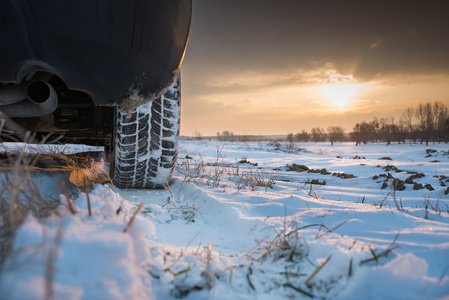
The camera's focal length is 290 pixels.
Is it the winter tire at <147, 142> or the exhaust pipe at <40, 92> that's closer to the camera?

Pretty sure it's the exhaust pipe.

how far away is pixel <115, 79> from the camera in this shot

Roughly 70.1 cm.

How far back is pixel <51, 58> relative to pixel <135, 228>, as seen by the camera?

By about 17.8 cm.

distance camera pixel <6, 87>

74.4 cm.

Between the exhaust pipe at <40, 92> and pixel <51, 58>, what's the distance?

I get 14.8 cm.

